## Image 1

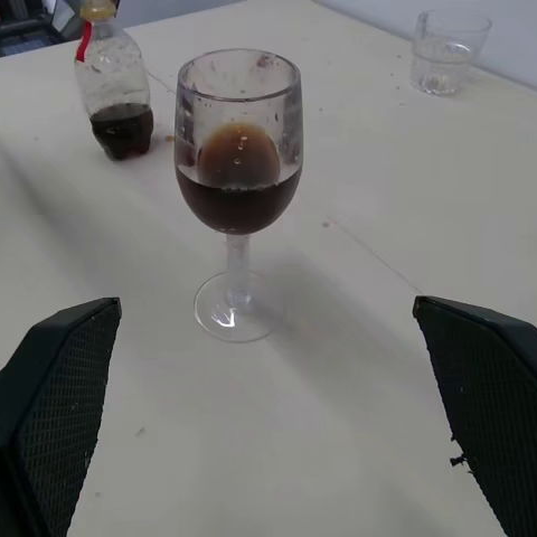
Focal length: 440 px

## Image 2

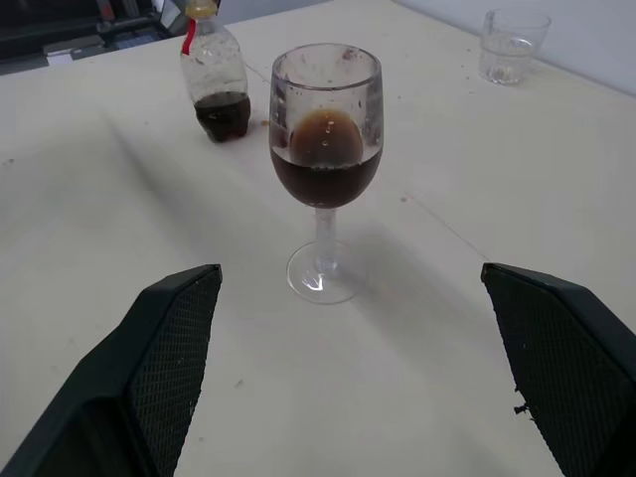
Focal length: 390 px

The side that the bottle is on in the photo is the left.
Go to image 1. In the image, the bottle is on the left.
